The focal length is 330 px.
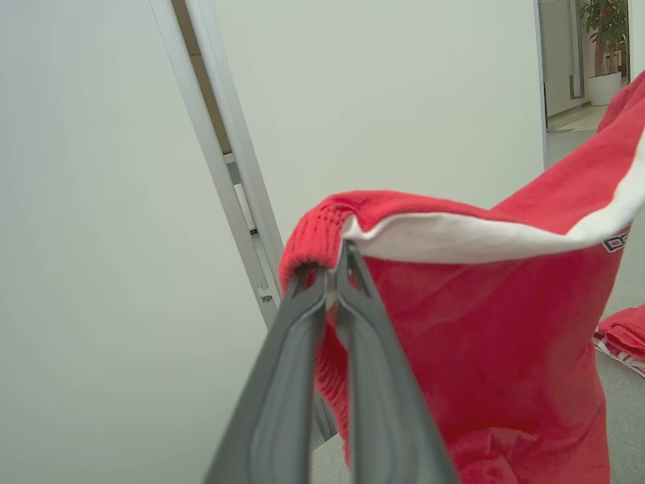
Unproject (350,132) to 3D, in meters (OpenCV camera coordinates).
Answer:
(0.059, -0.234, 0.689)

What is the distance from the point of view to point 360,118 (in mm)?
694

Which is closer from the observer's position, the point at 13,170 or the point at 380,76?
the point at 13,170

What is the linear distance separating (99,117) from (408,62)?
24.77 inches

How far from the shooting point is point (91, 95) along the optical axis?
1.548ft

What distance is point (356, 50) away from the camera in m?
0.663

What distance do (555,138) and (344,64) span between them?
3619 millimetres

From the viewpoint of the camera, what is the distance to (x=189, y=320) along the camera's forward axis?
603 mm

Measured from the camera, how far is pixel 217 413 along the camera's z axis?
663mm

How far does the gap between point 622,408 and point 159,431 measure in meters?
0.721

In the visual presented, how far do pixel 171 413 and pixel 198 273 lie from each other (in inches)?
10.87

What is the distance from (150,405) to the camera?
597mm

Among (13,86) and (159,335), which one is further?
(159,335)

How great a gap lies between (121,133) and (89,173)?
0.258 feet

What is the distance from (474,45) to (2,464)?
1.292m

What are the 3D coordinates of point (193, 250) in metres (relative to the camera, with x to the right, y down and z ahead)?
(-0.231, 0.015, 0.586)

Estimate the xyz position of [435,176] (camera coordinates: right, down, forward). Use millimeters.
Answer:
(286, -168, 830)

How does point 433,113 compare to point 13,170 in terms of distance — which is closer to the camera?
point 13,170

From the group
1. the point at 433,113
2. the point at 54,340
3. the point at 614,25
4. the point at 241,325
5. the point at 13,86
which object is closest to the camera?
the point at 13,86

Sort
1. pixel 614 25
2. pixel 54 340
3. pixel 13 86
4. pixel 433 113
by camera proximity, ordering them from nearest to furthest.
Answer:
1. pixel 13 86
2. pixel 54 340
3. pixel 433 113
4. pixel 614 25

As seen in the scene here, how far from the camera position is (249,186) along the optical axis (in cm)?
60.8

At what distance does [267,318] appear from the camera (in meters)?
0.681

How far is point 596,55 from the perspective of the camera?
357.0cm
